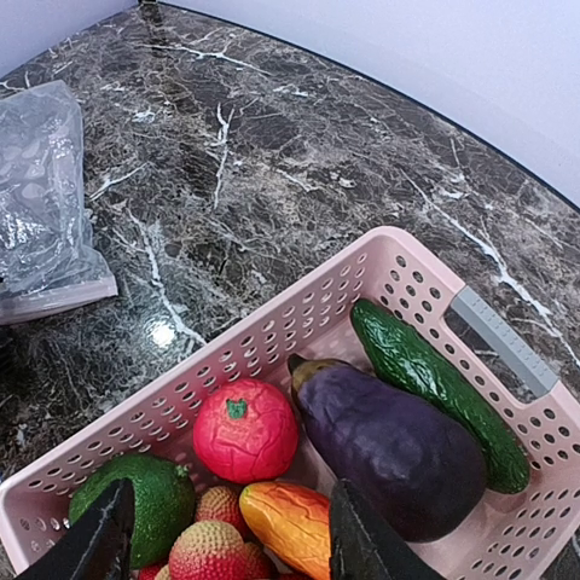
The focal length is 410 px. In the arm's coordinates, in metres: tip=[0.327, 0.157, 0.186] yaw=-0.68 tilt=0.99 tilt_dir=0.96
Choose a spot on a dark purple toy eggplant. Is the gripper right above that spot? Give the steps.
Dark purple toy eggplant: pixel (417, 465)
Spot straight below the gripper: (258, 508)
Error right in the image: about 0.082 m
Error up in the image: about 0.015 m
Image right, in the arm's axes = (cos(yaw), sin(yaw)) = (cos(-0.68), sin(-0.68)) = (0.778, -0.629)
Image up, in the arm's axes = (-sin(yaw), cos(yaw)) = (0.629, 0.778)
Move = error right * image right + error up * image up = 0.082 * (0.778, -0.629) + 0.015 * (0.629, 0.778) = (0.073, -0.040) m
Target = tip + move = (0.327, 0.157) + (0.073, -0.040) = (0.400, 0.117) m
Length of the move = sqrt(0.073^2 + (-0.040)^2) = 0.083 m
Lined up (within 0.02 m)? 0.083 >= 0.02, so no
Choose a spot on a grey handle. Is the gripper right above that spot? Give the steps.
Grey handle: pixel (468, 305)
Spot straight below the gripper: (258, 508)
Error right in the image: about 0.126 m
Error up in the image: about 0.098 m
Image right, in the arm's axes = (cos(yaw), sin(yaw)) = (cos(-0.68), sin(-0.68)) = (0.778, -0.629)
Image up, in the arm's axes = (-sin(yaw), cos(yaw)) = (0.629, 0.778)
Move = error right * image right + error up * image up = 0.126 * (0.778, -0.629) + 0.098 * (0.629, 0.778) = (0.160, -0.003) m
Target = tip + move = (0.327, 0.157) + (0.160, -0.003) = (0.487, 0.154) m
Length of the move = sqrt(0.160^2 + (-0.003)^2) = 0.160 m
Lined up (within 0.02 m)? 0.160 >= 0.02, so no
